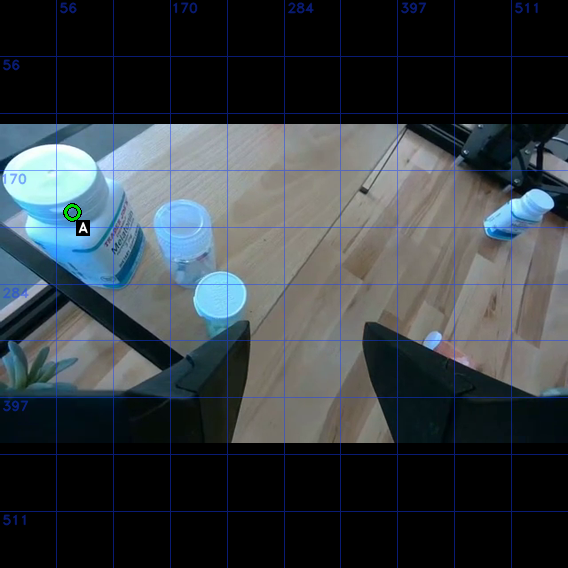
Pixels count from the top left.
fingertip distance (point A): 0.129 m
